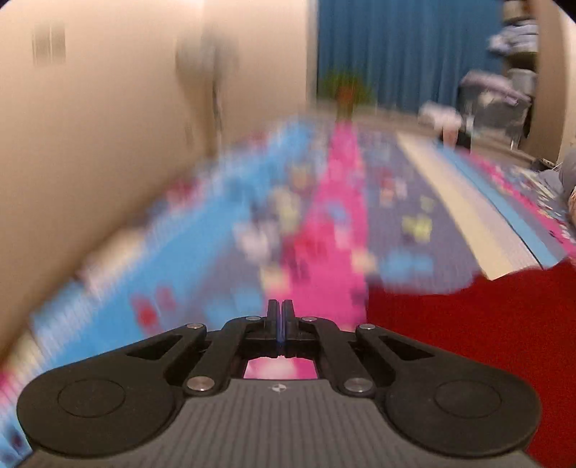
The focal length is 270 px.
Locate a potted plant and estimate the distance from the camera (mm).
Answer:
[345, 89], 1723 mm

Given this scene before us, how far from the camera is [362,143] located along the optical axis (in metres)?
0.97

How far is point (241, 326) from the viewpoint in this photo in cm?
9.8

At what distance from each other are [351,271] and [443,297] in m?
0.13

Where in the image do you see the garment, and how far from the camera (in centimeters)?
[486,323], 23.8 centimeters

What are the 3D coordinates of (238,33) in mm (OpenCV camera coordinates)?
(-302, -1465, 1467)

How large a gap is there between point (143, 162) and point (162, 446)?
1633mm

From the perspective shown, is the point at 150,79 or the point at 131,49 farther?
the point at 150,79

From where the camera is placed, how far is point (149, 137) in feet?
4.53

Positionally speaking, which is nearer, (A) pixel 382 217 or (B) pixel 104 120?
(A) pixel 382 217

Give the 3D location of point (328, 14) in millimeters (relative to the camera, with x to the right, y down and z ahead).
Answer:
(419, -2010, 1730)

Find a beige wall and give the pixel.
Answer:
(89, 143)

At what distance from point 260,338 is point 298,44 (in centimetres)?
194.0

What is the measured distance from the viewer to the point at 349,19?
170.5 cm

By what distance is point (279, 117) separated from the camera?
178.0cm

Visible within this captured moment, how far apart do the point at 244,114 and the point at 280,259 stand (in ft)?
5.63

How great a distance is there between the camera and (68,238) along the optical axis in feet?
3.16

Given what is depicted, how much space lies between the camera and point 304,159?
762mm

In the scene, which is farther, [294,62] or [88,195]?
[294,62]

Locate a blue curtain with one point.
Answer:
(395,54)

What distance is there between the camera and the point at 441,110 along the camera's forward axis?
161.0 cm
